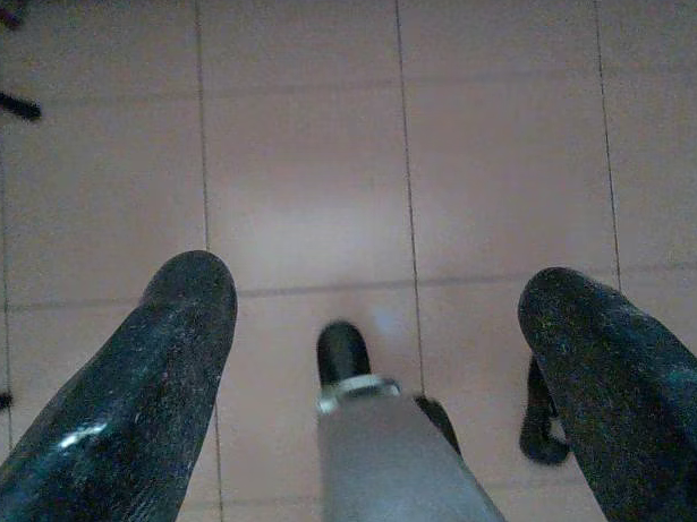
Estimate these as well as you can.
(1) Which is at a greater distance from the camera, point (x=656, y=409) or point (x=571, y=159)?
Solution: Point (x=571, y=159) lies farther out.
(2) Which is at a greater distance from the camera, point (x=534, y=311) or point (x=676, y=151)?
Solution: Point (x=676, y=151) lies farther out.
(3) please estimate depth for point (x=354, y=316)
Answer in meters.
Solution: About 0.656 m.
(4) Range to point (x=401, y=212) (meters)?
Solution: Maybe 0.659 m.
